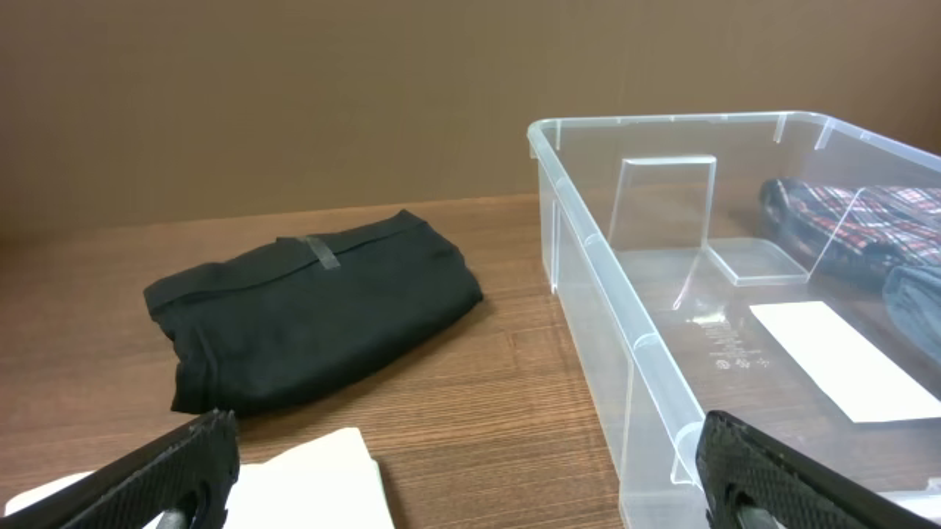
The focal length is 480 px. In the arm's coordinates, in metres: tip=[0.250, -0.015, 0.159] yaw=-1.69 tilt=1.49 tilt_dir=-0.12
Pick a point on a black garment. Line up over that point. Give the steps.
Black garment: pixel (285, 324)
Spot straight below the gripper: below the picture
Gap right in the picture ≈ -0.137 m
Gap up in the picture ≈ 0.209 m
Picture right, in the arm's axes = (cos(yaw), sin(yaw)) = (cos(-1.69), sin(-1.69)) = (-0.119, -0.993)
Picture up, in the arm's axes = (-sin(yaw), cos(yaw)) = (0.993, -0.119)
Move = gap right × picture right + gap up × picture up = -0.137 × (-0.119, -0.993) + 0.209 × (0.993, -0.119) = (0.224, 0.111) m
New position = tip + move = (0.250, -0.015) + (0.224, 0.111) = (0.474, 0.096) m
Length of the move = √(0.224² + 0.111²) = 0.250 m
Already lined up (within 0.02 m)? 0.250 ≥ 0.02, so no
